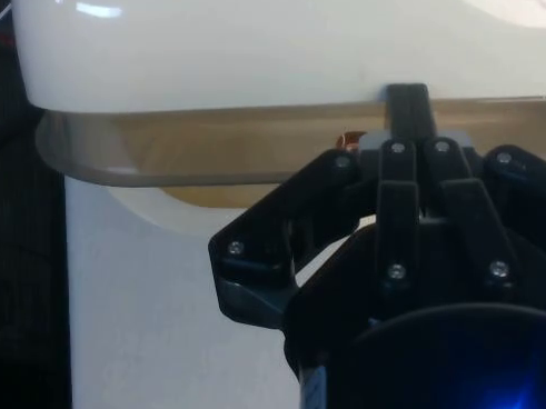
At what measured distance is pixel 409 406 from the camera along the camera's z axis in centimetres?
10.9

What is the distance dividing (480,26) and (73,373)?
1.797 feet

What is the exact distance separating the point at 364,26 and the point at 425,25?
22 millimetres

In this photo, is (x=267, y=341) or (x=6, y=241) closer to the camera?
(x=267, y=341)

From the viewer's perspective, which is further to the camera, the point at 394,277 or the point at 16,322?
the point at 16,322

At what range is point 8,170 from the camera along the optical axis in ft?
4.655

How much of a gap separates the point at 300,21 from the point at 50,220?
128.9cm

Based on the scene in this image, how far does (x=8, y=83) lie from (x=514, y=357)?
1.410m

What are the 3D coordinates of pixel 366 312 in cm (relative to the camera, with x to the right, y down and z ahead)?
(1.9, 2.2, 13.4)

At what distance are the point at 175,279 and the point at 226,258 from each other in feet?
1.487

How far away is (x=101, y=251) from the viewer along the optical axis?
60.2 cm

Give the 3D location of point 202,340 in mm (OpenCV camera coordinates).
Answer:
(-64, 126, 626)

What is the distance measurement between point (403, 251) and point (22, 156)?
1.373 metres

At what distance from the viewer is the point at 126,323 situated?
62.9 centimetres

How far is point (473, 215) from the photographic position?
0.146 metres

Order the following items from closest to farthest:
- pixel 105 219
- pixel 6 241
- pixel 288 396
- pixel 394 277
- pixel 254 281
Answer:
pixel 394 277
pixel 254 281
pixel 105 219
pixel 288 396
pixel 6 241

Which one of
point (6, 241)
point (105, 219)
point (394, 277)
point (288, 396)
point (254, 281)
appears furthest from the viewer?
point (6, 241)

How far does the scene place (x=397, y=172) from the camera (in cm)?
16.9

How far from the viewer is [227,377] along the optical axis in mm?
640

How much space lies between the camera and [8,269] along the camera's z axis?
1.504 meters

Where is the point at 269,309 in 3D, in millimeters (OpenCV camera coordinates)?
(-1, 25, 161)

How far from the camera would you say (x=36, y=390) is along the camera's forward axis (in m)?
1.630

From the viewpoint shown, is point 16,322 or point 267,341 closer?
point 267,341
